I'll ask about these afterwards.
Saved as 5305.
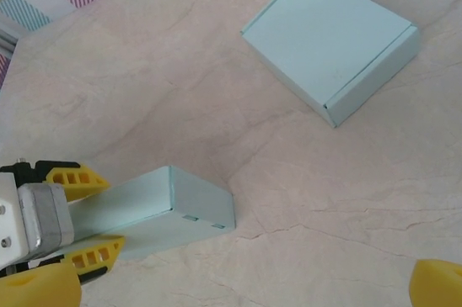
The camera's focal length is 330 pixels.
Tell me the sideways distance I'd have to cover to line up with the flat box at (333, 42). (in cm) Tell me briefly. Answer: Probably 8.7 cm to the right.
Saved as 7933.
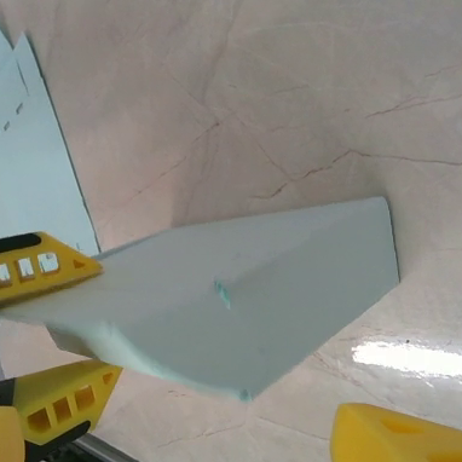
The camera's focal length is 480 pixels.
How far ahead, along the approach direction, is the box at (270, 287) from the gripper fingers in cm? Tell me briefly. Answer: Approx. 6.4 cm.
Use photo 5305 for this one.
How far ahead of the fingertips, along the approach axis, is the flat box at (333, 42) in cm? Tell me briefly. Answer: 25.8 cm ahead.
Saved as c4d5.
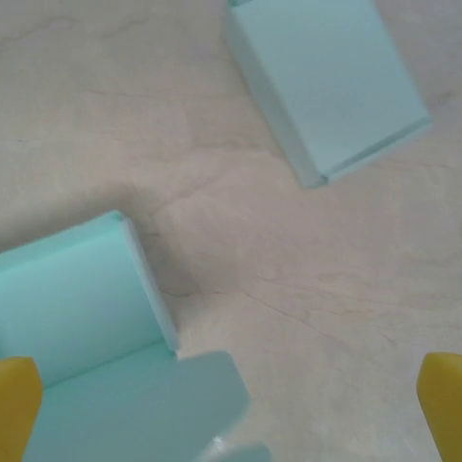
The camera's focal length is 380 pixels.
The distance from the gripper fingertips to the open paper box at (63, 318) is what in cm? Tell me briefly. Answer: About 23.9 cm from the open paper box at (63, 318).
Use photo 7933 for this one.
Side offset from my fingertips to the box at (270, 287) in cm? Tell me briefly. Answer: 3.1 cm to the right, roughly.
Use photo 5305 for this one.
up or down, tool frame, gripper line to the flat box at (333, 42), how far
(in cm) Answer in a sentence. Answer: Shift 3.0 cm up to line up.
